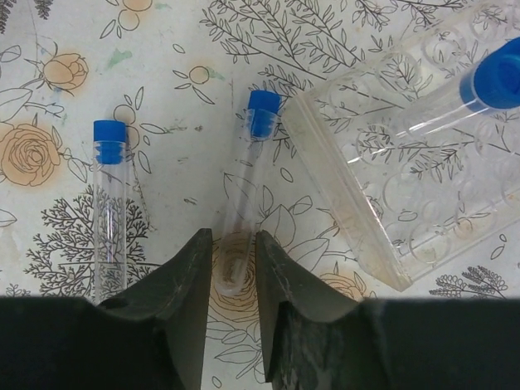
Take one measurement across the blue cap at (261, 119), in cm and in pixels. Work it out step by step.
Actual size ≈ 1.9 cm
Endpoints: (258, 137), (266, 90)
Size in pixels = sqrt((266 - 258)^2 + (137 - 90)^2) = 48 px
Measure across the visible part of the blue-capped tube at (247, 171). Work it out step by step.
Actual size ≈ 8.6 cm
Endpoints: (226, 294), (262, 91)
Size in pixels = sqrt((262 - 226)^2 + (294 - 91)^2) = 206 px
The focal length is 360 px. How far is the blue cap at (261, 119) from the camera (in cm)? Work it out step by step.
Depth = focal length * actual size / size in pixels = 360 * 1.9 / 48 = 14.2 cm
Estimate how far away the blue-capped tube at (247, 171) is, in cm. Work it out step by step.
Depth = focal length * actual size / size in pixels = 360 * 8.6 / 206 = 15.0 cm
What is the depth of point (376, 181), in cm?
15.5
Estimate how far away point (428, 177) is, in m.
0.155
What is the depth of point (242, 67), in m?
0.155
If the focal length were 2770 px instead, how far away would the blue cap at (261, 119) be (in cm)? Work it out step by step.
Depth = focal length * actual size / size in pixels = 2770 * 1.9 / 48 = 109.6 cm
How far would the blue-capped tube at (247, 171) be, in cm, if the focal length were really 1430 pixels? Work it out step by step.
Depth = focal length * actual size / size in pixels = 1430 * 8.6 / 206 = 59.7 cm
